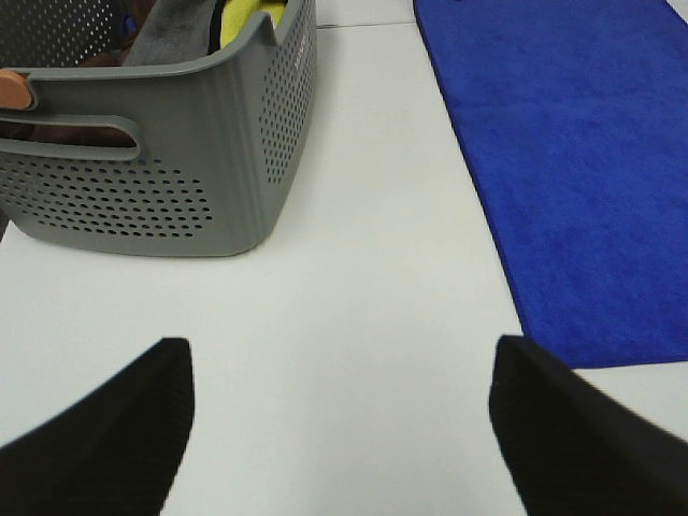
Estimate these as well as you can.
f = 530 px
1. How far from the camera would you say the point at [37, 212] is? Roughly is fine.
From the lens, the point at [37, 212] is about 44 cm away.
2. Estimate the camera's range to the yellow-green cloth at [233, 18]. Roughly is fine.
From the viewpoint of this photo, the yellow-green cloth at [233, 18] is 46 cm away.
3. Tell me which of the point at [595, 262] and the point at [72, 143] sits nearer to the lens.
Between the point at [595, 262] and the point at [72, 143], the one that comes first in depth is the point at [72, 143].
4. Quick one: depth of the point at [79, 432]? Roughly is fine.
The point at [79, 432] lies at roughly 8 cm from the camera.
